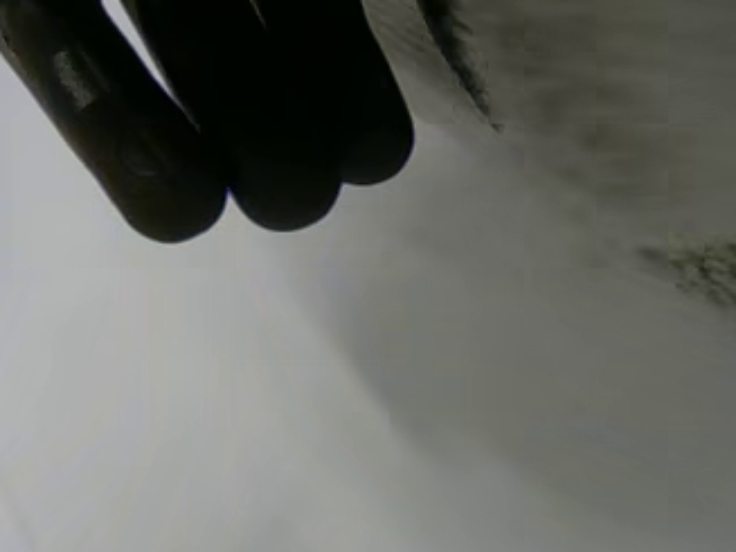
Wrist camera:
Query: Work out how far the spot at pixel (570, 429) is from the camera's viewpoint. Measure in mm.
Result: 192 millimetres
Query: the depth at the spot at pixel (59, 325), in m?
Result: 0.318 metres
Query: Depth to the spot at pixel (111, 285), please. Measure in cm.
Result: 30.4 centimetres
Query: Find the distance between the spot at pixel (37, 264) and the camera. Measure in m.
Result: 0.339 metres
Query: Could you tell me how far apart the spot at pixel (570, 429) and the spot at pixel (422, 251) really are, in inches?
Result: 2.4 inches
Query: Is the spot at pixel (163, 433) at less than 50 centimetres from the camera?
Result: Yep
